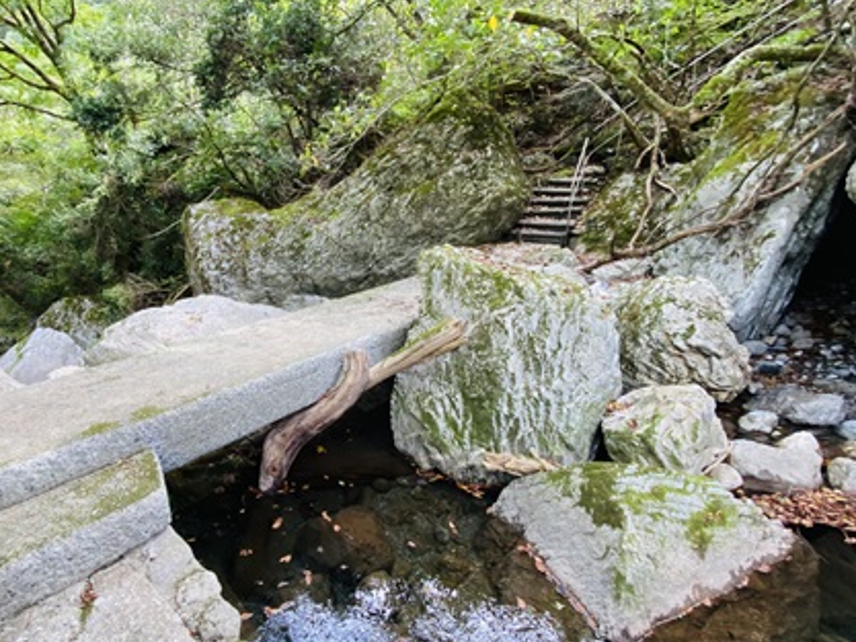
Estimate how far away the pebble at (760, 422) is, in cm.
420.7
